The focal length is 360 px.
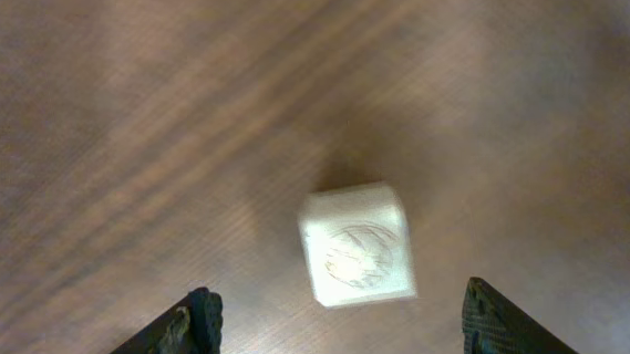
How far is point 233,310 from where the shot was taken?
151mm

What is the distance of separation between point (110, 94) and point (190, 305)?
97mm

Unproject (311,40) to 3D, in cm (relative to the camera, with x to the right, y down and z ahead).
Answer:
(-0.1, -4.9, 12.9)

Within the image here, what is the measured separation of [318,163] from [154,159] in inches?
2.55

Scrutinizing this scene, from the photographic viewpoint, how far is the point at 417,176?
0.435 ft

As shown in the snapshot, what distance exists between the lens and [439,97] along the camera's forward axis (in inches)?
5.00

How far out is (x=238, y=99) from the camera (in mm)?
135

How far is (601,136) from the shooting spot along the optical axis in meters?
0.12

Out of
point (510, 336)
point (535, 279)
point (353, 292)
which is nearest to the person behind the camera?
point (510, 336)

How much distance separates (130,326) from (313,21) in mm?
147

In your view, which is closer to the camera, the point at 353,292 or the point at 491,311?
the point at 491,311

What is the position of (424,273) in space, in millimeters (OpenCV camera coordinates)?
(43, 38, 139)

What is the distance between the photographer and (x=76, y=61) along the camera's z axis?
142 mm

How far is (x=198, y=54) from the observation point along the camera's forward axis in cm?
13.4

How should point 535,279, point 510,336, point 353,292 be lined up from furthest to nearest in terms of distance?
point 535,279 > point 353,292 > point 510,336

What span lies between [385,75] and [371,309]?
9.1cm

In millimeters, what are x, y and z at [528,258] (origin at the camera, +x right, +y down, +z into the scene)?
(82, 31, 133)

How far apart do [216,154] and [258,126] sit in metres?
0.02

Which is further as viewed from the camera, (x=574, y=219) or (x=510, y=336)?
(x=574, y=219)

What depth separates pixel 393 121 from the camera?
0.13 metres

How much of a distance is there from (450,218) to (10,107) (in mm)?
180

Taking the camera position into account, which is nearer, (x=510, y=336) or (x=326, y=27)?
(x=510, y=336)

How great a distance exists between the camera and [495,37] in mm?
122
